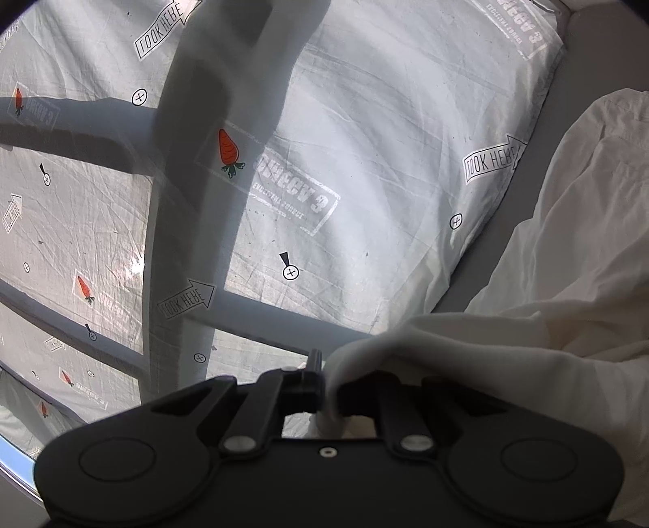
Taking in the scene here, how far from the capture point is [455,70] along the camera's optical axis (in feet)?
1.048

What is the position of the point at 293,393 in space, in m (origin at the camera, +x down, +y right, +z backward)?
(0.037, -0.012, -0.093)

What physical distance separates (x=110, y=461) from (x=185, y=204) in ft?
1.402

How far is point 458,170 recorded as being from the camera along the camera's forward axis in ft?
1.322

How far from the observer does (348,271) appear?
486 millimetres

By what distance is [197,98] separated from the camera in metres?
0.316

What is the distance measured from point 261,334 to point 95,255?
376 millimetres

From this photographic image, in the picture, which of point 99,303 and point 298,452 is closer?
point 298,452

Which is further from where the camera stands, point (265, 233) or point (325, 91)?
point (265, 233)

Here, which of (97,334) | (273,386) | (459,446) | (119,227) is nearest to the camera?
(459,446)

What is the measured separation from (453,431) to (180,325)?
1.862ft

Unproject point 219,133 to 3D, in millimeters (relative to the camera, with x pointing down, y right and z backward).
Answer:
(-199, -149, -348)

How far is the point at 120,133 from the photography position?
32.8 centimetres

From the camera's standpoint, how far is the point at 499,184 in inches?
15.97

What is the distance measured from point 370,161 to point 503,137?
8.87 inches

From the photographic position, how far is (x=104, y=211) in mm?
406

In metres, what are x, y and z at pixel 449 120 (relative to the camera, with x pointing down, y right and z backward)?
(-0.233, 0.173, -0.362)

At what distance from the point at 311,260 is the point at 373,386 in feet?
1.276

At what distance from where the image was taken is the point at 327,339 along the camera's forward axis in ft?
1.846

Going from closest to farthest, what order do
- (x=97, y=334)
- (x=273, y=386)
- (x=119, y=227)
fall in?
(x=273, y=386) < (x=119, y=227) < (x=97, y=334)

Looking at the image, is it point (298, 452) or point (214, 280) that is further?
point (214, 280)

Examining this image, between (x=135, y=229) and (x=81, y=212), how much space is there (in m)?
0.140

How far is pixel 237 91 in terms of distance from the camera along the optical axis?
319 millimetres
